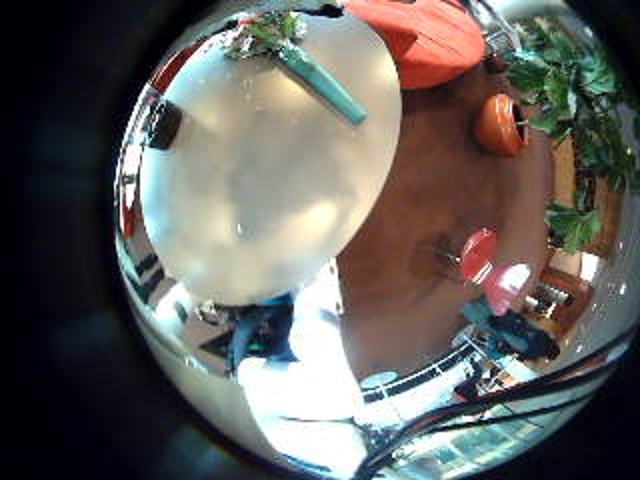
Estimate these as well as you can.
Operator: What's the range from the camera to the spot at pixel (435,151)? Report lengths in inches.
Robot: I'd estimate 49.7 inches.
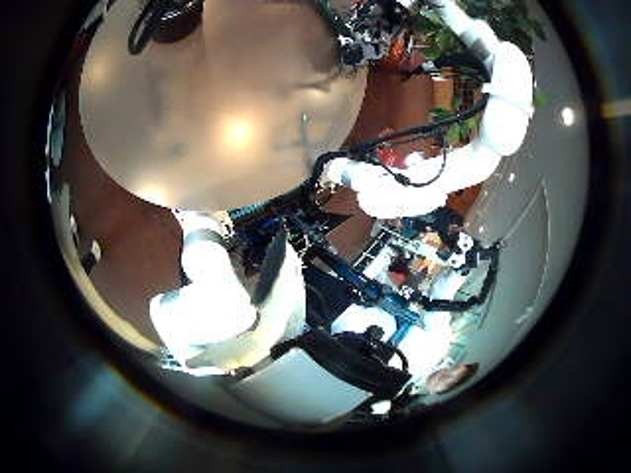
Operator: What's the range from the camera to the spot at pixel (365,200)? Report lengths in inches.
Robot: I'd estimate 14.2 inches.
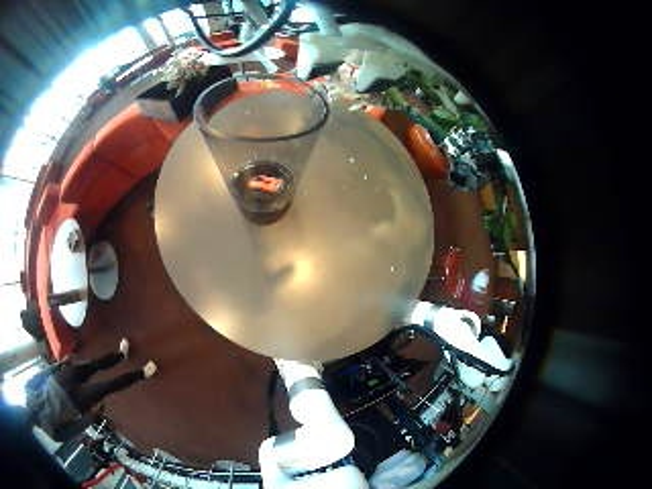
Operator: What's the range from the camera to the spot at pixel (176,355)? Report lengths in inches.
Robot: I'd estimate 43.7 inches.
